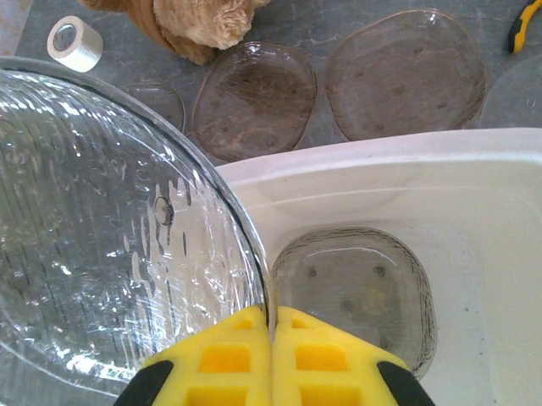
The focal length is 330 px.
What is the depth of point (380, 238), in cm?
29.8
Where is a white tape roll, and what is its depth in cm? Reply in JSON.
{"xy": [75, 41], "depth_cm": 45.3}
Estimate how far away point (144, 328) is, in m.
0.137
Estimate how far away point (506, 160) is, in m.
0.145
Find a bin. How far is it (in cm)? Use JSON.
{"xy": [474, 194], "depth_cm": 19.8}
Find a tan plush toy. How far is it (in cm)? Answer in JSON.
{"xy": [190, 21], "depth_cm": 29.7}
